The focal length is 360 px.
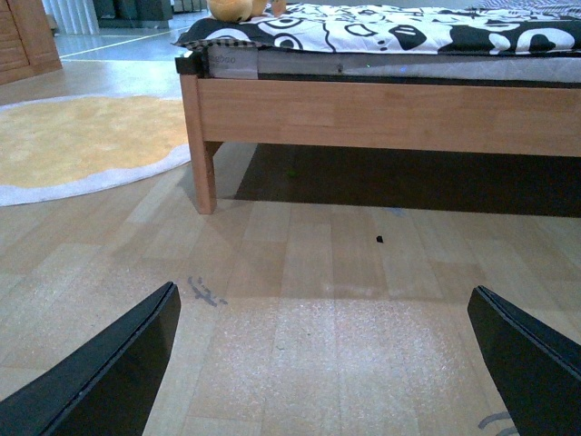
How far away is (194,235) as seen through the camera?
1.006m

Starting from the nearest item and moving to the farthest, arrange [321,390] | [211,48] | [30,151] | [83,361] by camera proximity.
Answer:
[83,361], [321,390], [211,48], [30,151]

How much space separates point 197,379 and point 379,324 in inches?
14.73

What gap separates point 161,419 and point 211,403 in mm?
79

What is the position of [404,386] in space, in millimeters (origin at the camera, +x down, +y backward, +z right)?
(284, -628, 199)

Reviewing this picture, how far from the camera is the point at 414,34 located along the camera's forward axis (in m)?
0.809

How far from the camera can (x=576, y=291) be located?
0.847 metres

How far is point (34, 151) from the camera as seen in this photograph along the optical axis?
4.774 feet

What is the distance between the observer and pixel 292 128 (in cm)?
88.5

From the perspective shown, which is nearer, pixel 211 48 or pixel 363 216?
pixel 211 48

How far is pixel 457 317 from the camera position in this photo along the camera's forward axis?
767mm

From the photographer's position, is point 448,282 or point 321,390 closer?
point 321,390

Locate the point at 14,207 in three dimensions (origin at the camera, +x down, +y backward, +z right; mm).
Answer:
(-49, -1113, -854)

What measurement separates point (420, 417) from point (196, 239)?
678mm

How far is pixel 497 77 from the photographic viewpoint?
804 mm

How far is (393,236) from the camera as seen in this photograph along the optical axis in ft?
3.358

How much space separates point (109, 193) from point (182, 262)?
0.493 m
